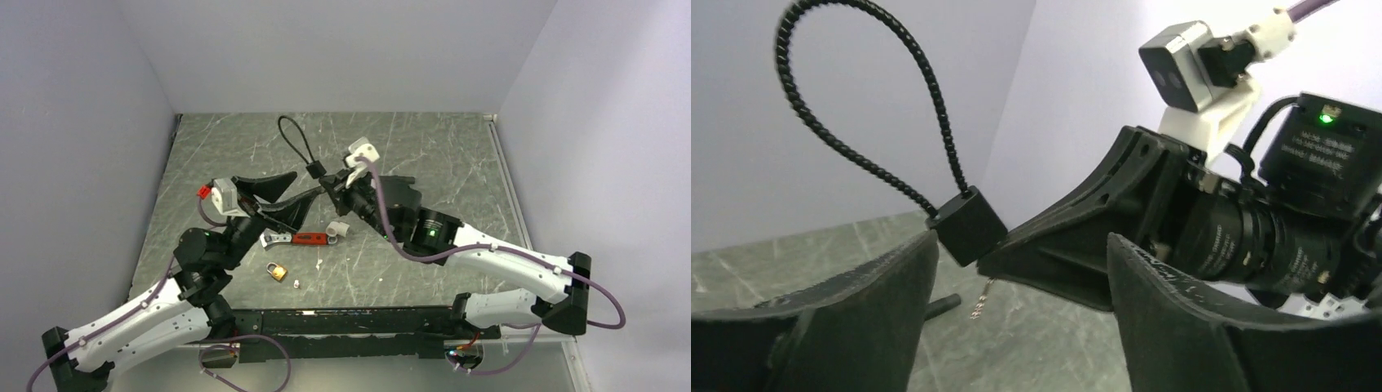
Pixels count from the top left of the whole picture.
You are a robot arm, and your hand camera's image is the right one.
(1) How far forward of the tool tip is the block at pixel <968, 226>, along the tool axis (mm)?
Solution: Close to 26 mm.
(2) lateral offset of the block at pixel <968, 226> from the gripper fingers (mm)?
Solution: For the block at pixel <968, 226>: 30 mm left.
